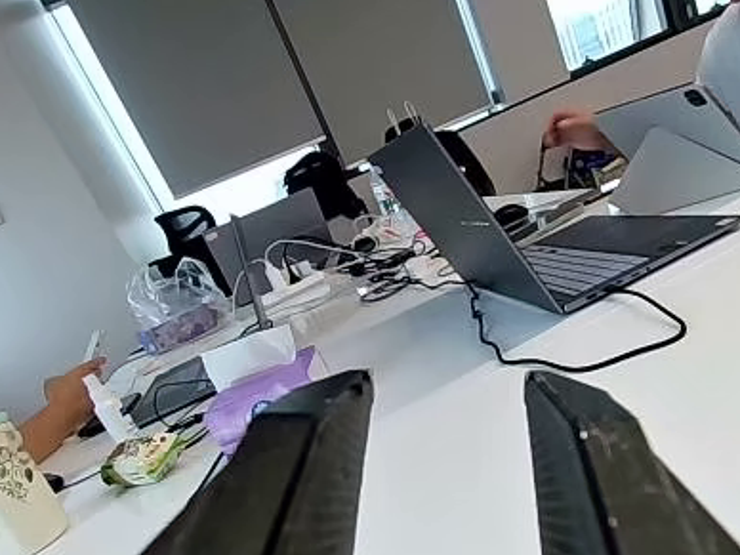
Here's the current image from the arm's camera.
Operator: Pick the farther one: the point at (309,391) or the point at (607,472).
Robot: The point at (309,391).
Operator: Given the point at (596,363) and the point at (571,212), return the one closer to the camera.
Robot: The point at (596,363).
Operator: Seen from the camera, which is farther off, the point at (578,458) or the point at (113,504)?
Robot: The point at (113,504).
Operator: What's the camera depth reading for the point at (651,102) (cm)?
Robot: 78.3 cm.
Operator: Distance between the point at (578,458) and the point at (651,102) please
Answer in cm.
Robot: 84.7 cm.
